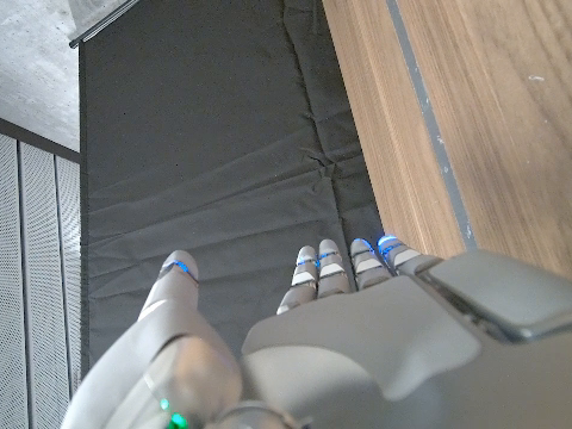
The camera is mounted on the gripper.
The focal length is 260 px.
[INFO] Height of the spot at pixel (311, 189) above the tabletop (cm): 10.4
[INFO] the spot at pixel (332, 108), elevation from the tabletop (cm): 1.7
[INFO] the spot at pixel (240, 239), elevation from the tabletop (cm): 30.3
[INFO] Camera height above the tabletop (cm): 11.5
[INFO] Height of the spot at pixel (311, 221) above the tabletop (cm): 12.0
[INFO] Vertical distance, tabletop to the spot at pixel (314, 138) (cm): 7.1
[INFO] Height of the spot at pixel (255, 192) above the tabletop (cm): 24.1
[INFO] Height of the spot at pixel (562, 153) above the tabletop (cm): 0.0
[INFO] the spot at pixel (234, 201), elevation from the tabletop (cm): 30.1
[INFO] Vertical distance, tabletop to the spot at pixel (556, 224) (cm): 0.0
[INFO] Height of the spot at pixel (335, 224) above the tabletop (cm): 7.0
